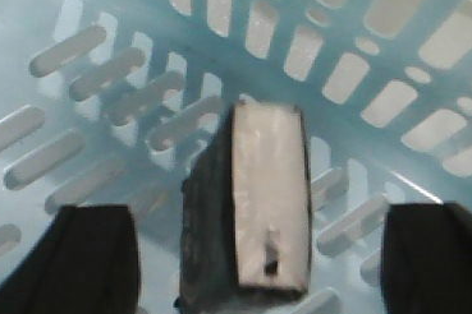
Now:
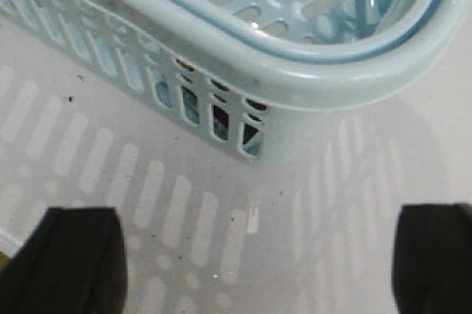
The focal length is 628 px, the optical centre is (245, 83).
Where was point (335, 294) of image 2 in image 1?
out of view
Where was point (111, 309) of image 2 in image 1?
on the gripper
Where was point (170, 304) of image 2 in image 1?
out of view
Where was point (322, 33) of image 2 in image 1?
hidden
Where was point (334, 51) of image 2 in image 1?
out of view
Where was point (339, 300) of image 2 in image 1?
out of view
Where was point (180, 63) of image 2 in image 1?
out of view
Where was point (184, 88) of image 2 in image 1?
out of view
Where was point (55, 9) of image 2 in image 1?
out of view
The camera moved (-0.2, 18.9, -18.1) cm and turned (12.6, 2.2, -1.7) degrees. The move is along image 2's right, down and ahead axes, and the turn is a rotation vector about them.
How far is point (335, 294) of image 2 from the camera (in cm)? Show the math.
Same point in image 1: out of view, so can't triangulate
Depth ~ 35.3 cm
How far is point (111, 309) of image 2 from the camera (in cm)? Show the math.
Same point in image 1: it moves with the camera, so can't triangulate
Depth ~ 10.2 cm
